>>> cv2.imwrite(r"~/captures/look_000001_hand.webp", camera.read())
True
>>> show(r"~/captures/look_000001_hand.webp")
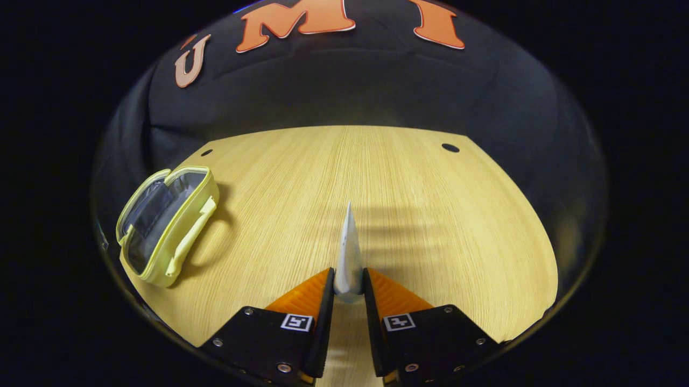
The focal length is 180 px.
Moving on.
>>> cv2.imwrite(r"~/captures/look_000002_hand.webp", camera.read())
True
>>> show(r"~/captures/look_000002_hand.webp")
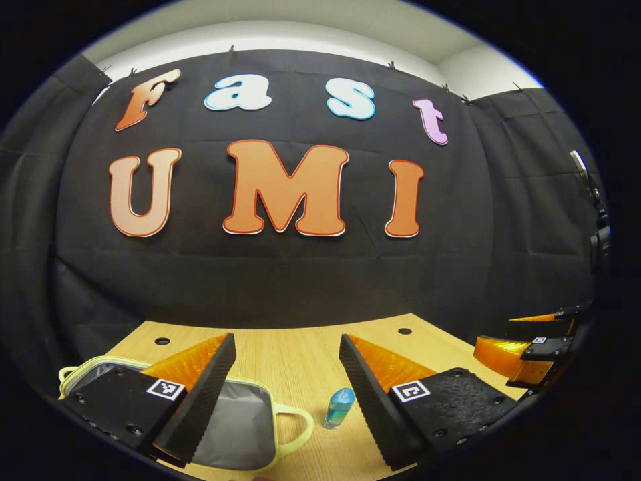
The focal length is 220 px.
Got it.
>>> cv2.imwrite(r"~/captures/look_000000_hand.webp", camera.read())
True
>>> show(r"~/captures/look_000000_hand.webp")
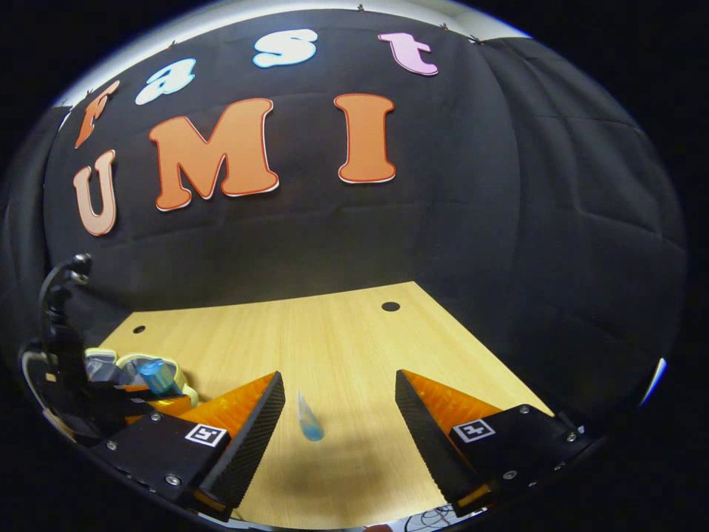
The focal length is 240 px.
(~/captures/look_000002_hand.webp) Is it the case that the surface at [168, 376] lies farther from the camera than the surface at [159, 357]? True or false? false
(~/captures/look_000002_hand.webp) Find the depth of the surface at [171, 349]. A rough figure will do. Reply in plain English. The surface at [171, 349] sits 476 mm from the camera.
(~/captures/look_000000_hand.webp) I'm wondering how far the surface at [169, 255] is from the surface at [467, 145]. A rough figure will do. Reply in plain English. As the crow flies, the surface at [467, 145] to the surface at [169, 255] is 1024 mm.
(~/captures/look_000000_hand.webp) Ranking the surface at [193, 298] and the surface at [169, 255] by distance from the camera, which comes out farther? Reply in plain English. Given the surface at [193, 298] and the surface at [169, 255], the farther one from the lens is the surface at [193, 298].
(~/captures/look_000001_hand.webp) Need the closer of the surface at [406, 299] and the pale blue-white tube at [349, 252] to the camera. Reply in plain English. Between the surface at [406, 299] and the pale blue-white tube at [349, 252], the lens is nearest to the surface at [406, 299].
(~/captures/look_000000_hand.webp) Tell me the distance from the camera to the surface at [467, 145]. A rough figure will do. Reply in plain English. The image puts the surface at [467, 145] at a depth of 624 mm.
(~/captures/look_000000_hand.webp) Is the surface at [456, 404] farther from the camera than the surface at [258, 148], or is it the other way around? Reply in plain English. Between the surface at [456, 404] and the surface at [258, 148], the greater distance from the camera belongs to the surface at [258, 148].
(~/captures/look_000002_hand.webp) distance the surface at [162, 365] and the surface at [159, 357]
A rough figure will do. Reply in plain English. The Euclidean distance from the surface at [162, 365] to the surface at [159, 357] measures 610 mm.
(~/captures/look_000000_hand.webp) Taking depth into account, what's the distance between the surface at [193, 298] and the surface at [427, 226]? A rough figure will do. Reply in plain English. The 3D distance between the surface at [193, 298] and the surface at [427, 226] comes to 809 mm.
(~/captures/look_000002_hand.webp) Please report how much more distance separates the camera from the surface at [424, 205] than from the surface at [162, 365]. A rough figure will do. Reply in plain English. The difference in camera distance, the surface at [424, 205] minus the surface at [162, 365], is 712 mm.
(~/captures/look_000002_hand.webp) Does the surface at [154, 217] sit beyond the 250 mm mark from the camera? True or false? true
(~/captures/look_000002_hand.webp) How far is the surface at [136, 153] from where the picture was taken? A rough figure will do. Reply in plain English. The estimated depth of the surface at [136, 153] from the camera is 480 mm.
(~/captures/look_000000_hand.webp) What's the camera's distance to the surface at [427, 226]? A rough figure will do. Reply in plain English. From the lens, the surface at [427, 226] is about 729 mm away.
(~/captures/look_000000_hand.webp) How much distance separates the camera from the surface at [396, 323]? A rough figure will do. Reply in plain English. The distance between the camera and the surface at [396, 323] comes out to 572 mm.
